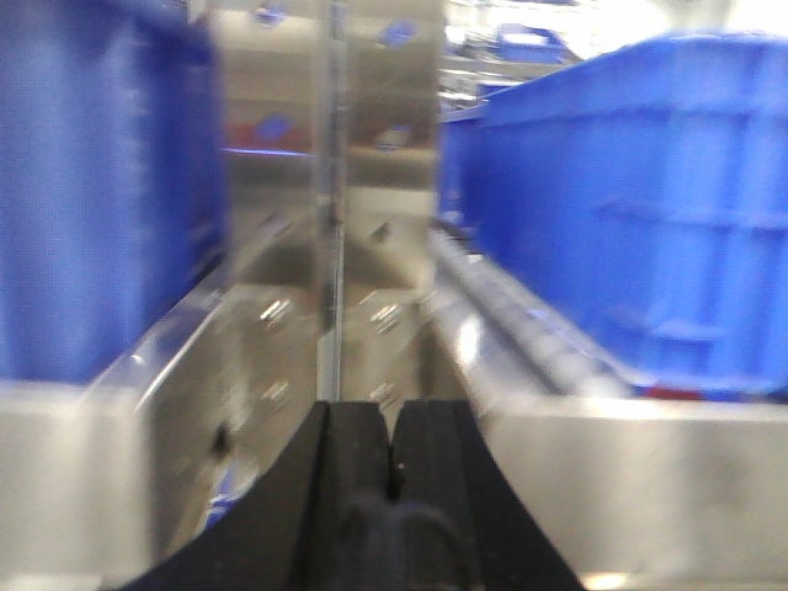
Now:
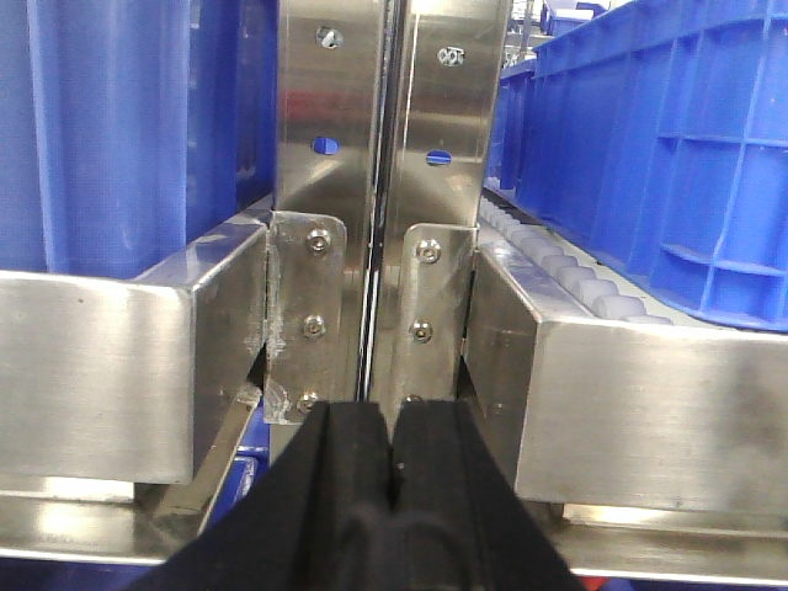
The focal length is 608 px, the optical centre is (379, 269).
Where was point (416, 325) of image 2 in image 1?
[378, 389]
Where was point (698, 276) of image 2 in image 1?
[642, 339]
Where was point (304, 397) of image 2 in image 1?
hidden
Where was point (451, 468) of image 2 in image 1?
on the gripper
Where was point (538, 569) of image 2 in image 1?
on the gripper
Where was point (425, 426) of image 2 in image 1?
on the gripper
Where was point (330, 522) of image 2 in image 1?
on the gripper
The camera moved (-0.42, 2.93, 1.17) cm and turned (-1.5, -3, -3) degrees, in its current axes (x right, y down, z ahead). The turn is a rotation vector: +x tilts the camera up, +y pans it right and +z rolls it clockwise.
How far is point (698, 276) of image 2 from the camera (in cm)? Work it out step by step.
Same point in image 1: (642, 339)
Lens distortion: small
With the camera's turn undone = (642, 339) rotated by (1.5, 3, 3) degrees = (676, 339)
Disparity in y = 339 − 276 = 63 px
Pixels from centre = 339 − 269 = 70 px
Depth = (focal length × move down − pixels from centre × move ahead) ÷ disparity = (608 × 2.93 − 70 × 1.17) ÷ 63 = (1781.44 − 81.9) ÷ 63 = 1699.54 ÷ 63 = 27.0 cm
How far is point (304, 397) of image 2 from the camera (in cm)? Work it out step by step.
Same point in image 1: hidden, so can't triangulate
Depth by eye ≈ 34.5 cm
